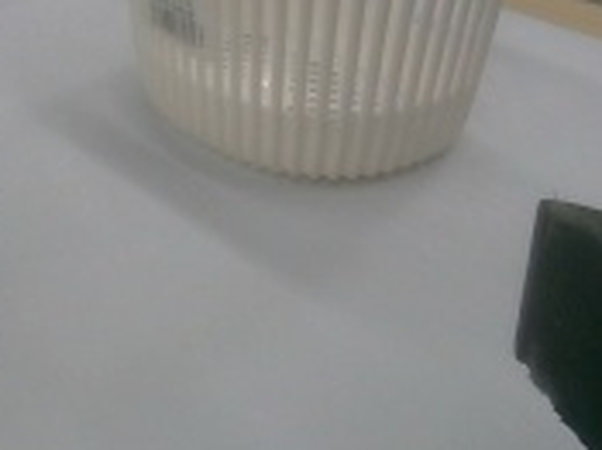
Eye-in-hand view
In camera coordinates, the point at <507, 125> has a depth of 0.33 m.
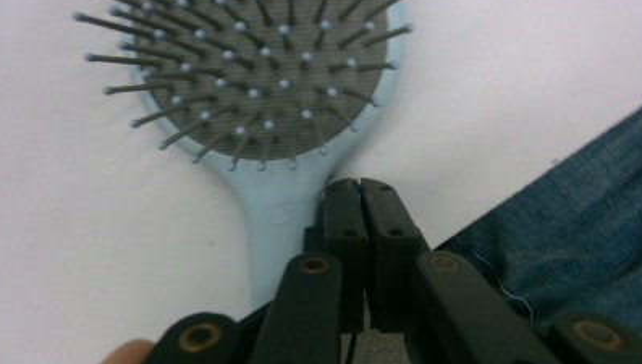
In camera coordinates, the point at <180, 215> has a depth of 0.11 m.
